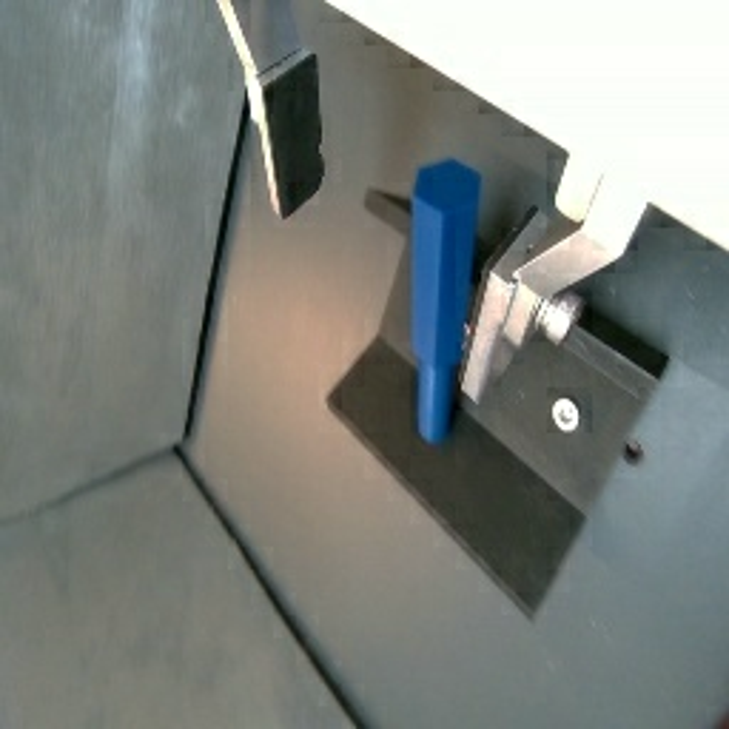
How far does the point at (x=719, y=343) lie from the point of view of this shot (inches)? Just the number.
6.3
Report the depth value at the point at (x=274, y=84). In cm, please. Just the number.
13.6
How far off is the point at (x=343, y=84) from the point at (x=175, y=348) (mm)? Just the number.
199
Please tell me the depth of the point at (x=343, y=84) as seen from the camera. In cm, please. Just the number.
25.1
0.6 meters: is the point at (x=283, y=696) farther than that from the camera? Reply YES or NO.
NO
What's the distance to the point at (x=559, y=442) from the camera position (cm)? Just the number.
18.9
